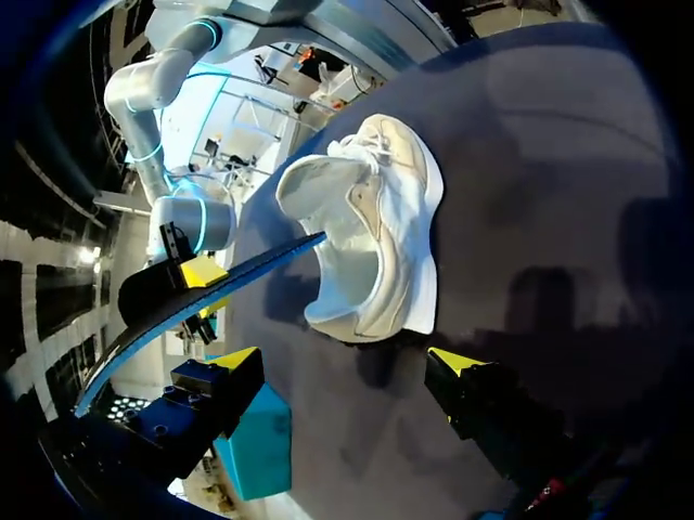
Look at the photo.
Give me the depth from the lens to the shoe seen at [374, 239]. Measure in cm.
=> ~17.7 centimetres
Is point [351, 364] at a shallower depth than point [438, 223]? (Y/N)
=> N
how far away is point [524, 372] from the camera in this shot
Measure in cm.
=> ~13.7 centimetres
